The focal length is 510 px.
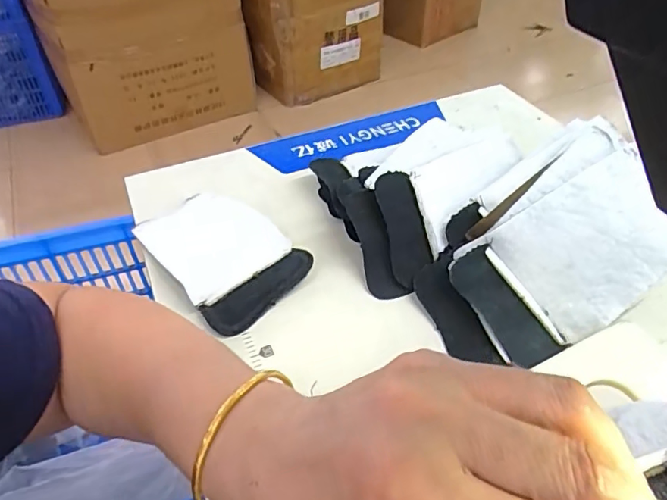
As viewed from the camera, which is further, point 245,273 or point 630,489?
point 245,273

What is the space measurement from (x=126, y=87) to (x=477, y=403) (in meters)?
1.959

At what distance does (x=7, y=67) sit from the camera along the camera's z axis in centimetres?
198.9

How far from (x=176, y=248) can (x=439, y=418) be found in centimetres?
40.2

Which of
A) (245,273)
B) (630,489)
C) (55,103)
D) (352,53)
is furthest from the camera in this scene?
(352,53)

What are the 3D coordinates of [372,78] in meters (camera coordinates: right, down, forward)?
(0.188, -0.829, 2.445)

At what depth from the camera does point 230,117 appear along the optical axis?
213.9 centimetres

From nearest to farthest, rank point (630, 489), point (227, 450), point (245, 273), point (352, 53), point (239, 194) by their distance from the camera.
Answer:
1. point (630, 489)
2. point (227, 450)
3. point (245, 273)
4. point (239, 194)
5. point (352, 53)

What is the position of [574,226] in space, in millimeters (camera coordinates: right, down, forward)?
(194, -19, 406)

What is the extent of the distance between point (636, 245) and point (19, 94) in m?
2.321

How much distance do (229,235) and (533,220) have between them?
27.7 cm

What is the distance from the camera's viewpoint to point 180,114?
204.7 cm

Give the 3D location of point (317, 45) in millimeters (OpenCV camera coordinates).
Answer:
(-69, -913, 2254)

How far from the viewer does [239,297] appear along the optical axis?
0.446 metres

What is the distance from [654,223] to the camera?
1.303 feet

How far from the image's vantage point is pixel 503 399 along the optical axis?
0.144m

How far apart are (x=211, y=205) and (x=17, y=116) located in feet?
6.658

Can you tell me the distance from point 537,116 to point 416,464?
2.178ft

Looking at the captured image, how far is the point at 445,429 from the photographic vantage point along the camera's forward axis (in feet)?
0.433

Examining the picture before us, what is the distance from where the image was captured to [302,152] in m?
0.632

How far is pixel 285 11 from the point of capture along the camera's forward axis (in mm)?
2091

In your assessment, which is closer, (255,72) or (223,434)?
(223,434)

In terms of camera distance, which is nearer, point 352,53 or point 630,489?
point 630,489
